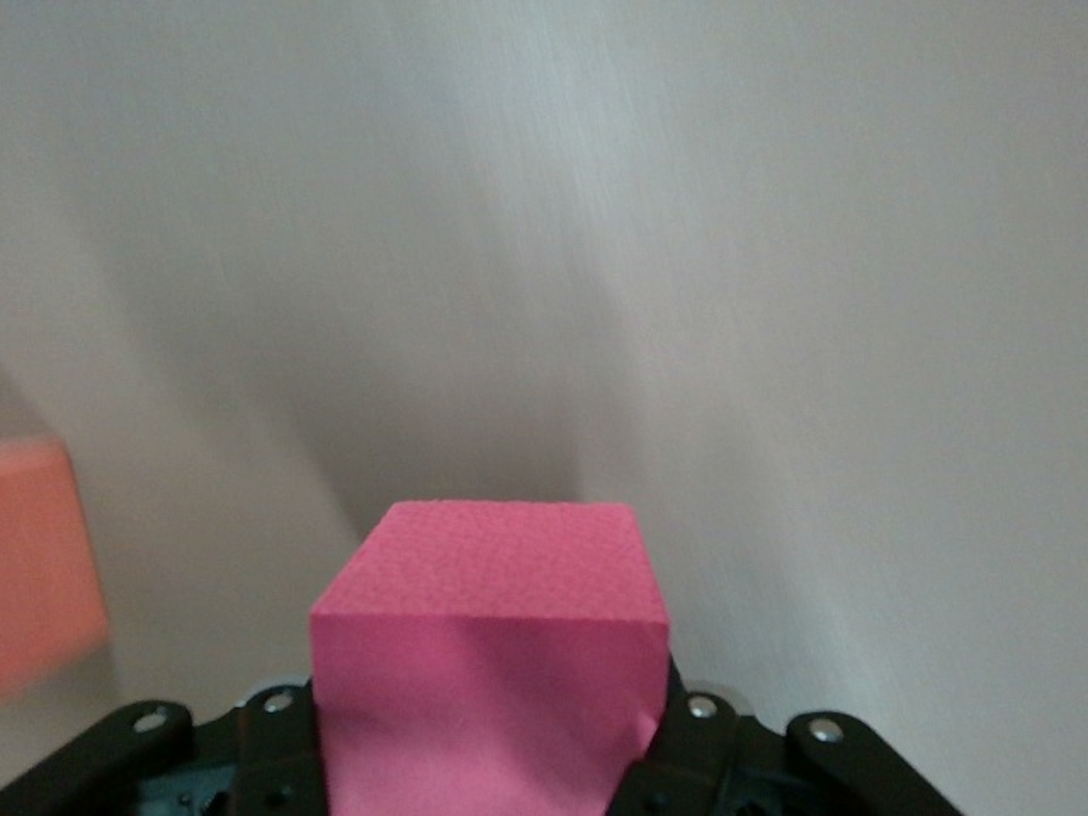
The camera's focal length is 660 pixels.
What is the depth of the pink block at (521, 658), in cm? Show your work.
Real span ≈ 5.9 cm
Edges: (313, 658), (667, 658)
Span in the image = 667 - 313 = 354 px
Distance = focal length · real span / span in the image = 660 · 5.9 / 354 = 11.0 cm
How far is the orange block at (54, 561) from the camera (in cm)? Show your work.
Real span ≈ 7.1 cm
Edges: (54, 439), (54, 668)
Span in the image = 668 - 439 = 229 px
Distance = focal length · real span / span in the image = 660 · 7.1 / 229 = 20.5 cm
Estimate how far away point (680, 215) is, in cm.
18.8
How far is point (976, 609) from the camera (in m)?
0.20
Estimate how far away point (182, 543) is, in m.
0.21
